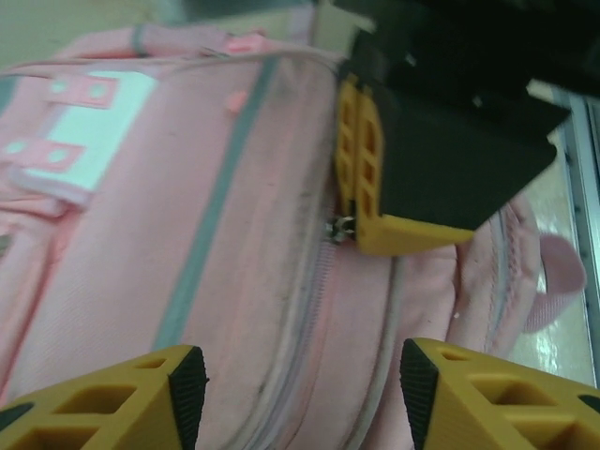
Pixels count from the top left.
fingertip-to-backpack at <235, 235> distance ... 0.090 m
